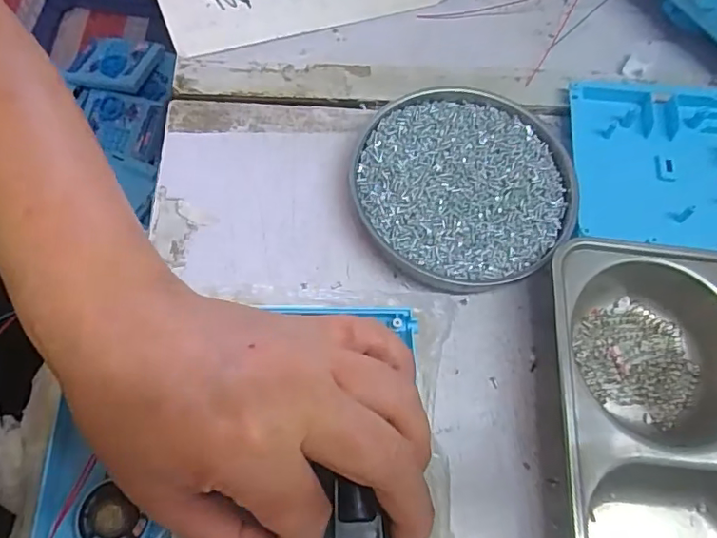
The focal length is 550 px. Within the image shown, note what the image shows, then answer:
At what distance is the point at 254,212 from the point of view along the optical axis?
338mm

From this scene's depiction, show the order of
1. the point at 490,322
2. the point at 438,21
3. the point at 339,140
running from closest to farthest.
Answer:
1. the point at 490,322
2. the point at 339,140
3. the point at 438,21

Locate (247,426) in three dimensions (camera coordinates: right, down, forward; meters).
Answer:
(-0.034, 0.049, 0.169)

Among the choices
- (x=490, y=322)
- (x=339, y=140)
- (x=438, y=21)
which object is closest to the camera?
(x=490, y=322)

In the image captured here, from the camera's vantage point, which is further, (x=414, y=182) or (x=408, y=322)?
(x=414, y=182)

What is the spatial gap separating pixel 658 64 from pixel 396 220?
0.251 meters

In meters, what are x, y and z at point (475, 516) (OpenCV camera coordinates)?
(0.060, 0.126, 0.280)

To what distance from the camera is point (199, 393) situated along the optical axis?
173 mm

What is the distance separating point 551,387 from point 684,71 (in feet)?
0.893

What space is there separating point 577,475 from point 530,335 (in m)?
0.085

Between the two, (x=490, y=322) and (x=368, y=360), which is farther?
(x=490, y=322)

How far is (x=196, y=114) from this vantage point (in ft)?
1.200

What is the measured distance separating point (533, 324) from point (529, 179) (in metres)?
0.091

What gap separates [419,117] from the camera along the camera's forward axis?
357 millimetres

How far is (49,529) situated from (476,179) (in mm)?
286

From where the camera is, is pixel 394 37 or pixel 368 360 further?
pixel 394 37

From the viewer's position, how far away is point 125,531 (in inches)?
9.10

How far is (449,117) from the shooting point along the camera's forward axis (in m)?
0.359

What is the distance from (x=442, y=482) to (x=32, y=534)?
178mm

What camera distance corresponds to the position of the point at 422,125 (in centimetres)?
35.4

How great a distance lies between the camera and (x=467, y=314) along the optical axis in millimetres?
325

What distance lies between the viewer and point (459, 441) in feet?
0.965

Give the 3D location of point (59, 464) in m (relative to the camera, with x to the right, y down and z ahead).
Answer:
(-0.130, 0.085, 0.239)
